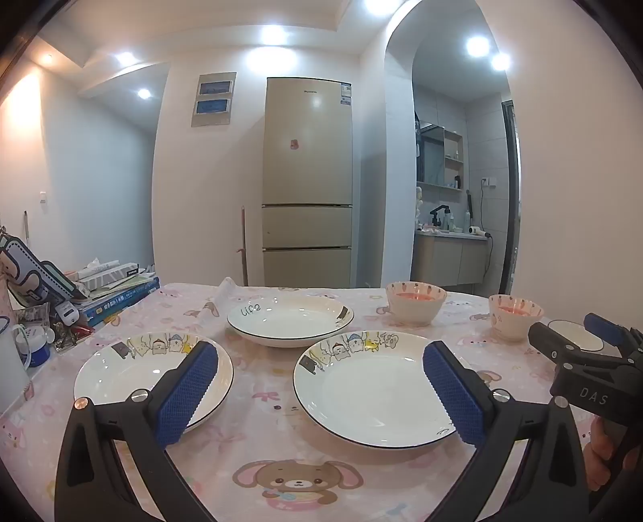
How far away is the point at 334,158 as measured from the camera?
133.4 cm

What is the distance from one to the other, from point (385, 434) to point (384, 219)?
1.523 meters

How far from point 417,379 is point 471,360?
4.37 inches

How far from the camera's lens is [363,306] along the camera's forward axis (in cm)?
52.9

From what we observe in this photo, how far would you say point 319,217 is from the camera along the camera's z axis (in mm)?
1396

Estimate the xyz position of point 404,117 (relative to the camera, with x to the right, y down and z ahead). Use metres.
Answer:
(0.587, -1.077, 1.419)

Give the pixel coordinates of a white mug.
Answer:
(12, 366)

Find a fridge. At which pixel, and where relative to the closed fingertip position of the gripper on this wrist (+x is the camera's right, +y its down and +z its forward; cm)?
(308, 181), offset (-7.5, -54.4, 120.5)

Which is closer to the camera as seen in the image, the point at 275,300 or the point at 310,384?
the point at 310,384

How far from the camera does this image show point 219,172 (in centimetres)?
164.5

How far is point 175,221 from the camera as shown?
5.431 ft

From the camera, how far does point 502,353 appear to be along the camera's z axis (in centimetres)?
30.8

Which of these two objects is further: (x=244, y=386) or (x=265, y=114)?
(x=265, y=114)

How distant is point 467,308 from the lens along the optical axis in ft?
1.669

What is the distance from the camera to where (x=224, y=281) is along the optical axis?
59.9 cm

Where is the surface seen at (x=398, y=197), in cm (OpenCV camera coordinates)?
(52.1, -49.2, 154.9)

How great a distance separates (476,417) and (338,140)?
4.923 feet

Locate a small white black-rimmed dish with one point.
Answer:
(577, 335)

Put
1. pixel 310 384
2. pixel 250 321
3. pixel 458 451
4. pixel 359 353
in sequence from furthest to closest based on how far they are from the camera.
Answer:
pixel 250 321 > pixel 359 353 > pixel 310 384 > pixel 458 451

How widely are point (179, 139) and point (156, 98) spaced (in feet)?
4.816
